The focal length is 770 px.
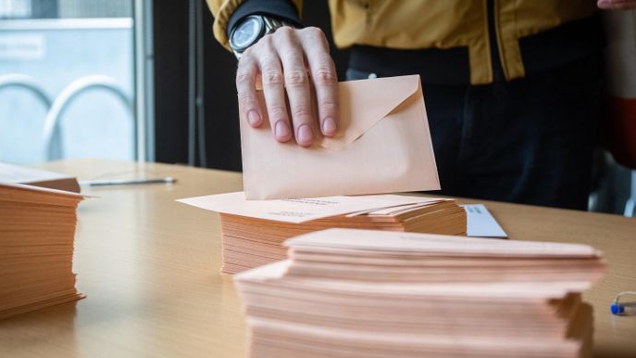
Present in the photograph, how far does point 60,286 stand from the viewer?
723 mm

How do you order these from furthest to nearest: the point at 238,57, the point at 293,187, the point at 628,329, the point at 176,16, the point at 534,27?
the point at 176,16, the point at 534,27, the point at 238,57, the point at 293,187, the point at 628,329

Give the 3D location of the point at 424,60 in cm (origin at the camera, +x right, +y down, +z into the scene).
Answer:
(20, -22, 142)

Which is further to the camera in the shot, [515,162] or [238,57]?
[515,162]

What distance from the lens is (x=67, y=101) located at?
10.9 feet

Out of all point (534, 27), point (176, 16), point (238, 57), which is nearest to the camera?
point (238, 57)

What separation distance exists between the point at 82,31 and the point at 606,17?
2457 mm

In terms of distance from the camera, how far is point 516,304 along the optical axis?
44cm

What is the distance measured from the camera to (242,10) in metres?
1.17

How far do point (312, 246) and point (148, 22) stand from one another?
8.47 feet

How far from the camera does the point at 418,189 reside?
83 cm

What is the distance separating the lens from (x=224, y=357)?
595 millimetres

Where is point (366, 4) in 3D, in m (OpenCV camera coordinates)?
(0.09, -0.32, 1.43)

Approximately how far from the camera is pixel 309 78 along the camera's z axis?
91 centimetres

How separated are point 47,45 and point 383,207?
2951mm

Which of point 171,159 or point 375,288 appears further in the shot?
point 171,159

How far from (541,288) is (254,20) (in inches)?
30.9

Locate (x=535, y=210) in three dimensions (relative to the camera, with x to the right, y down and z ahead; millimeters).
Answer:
(349, 51, 1239)

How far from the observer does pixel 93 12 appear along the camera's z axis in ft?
10.7

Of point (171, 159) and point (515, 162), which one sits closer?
point (515, 162)

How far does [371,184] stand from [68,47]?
2.86 m

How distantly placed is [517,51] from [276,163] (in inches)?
27.7

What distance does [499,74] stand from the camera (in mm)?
1397
